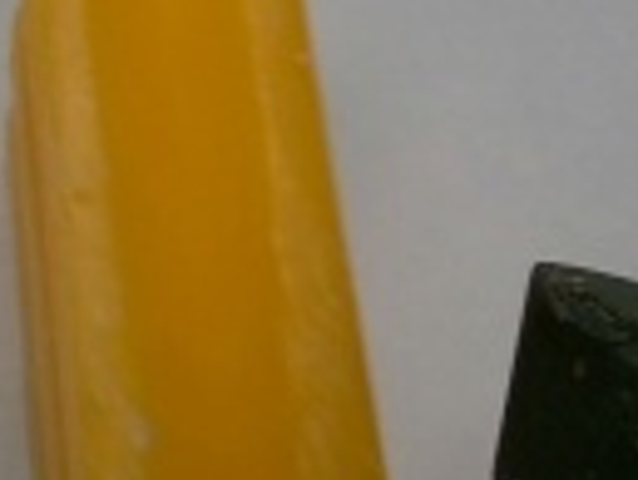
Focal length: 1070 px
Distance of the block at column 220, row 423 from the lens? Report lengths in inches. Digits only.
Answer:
3.9
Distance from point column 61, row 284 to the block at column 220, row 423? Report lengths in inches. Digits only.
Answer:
0.8
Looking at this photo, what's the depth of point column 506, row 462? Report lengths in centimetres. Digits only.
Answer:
10.9
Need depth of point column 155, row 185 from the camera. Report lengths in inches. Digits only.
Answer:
4.1
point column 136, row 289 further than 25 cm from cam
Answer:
No.
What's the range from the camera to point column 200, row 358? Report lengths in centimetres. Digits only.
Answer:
10.0
